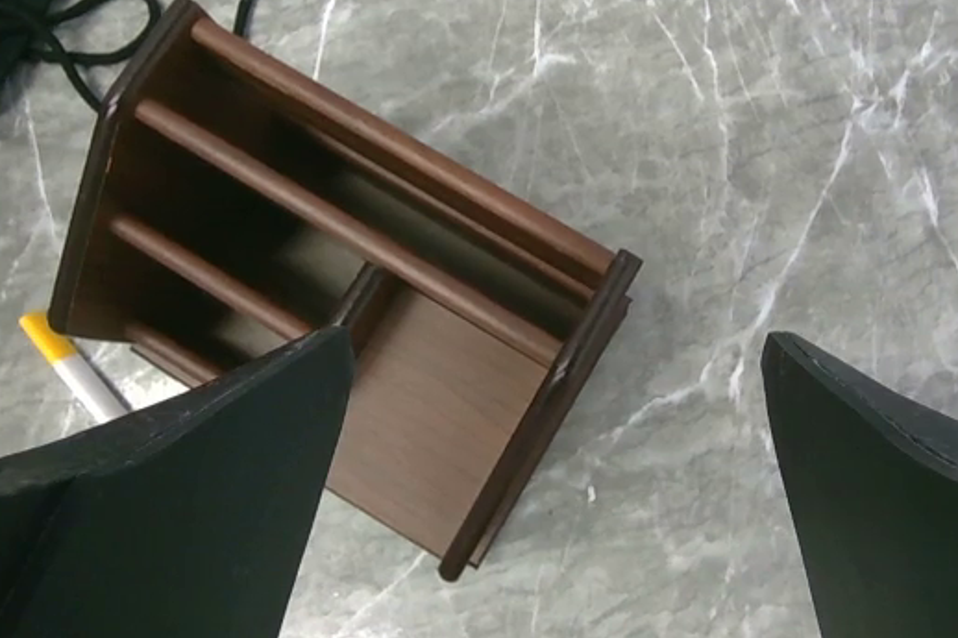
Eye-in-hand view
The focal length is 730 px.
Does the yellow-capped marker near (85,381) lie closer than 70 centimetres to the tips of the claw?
Yes.
